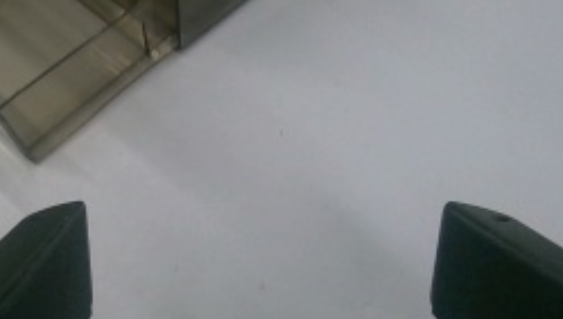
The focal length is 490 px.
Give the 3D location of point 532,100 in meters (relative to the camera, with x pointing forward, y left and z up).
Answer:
(0.228, -0.105, 0.024)

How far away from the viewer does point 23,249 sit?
0.231 ft

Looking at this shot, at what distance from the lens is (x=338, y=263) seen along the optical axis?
6.92 inches

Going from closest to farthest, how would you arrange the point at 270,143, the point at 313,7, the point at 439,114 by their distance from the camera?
the point at 270,143 → the point at 439,114 → the point at 313,7

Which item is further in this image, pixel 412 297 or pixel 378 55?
pixel 378 55

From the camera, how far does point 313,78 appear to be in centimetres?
21.7

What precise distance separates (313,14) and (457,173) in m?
0.096

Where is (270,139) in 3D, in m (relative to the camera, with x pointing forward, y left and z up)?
(0.198, 0.005, 0.008)

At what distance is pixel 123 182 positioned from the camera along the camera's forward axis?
177 mm

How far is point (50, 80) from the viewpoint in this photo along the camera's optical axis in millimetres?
161

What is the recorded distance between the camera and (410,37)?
23.7cm

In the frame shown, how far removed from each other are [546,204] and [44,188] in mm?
189

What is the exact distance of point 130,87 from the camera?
199 mm

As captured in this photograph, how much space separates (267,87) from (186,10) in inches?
1.78

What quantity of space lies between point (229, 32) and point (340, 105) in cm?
5.9

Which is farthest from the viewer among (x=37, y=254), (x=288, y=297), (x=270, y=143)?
(x=270, y=143)

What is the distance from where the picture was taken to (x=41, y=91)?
16.0 centimetres

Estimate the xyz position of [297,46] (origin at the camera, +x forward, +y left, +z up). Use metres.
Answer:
(0.224, -0.006, 0.049)

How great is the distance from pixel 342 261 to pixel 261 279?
3.0 centimetres

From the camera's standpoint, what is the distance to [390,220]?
0.616 feet

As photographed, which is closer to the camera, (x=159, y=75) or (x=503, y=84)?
(x=159, y=75)

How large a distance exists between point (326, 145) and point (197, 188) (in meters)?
0.054
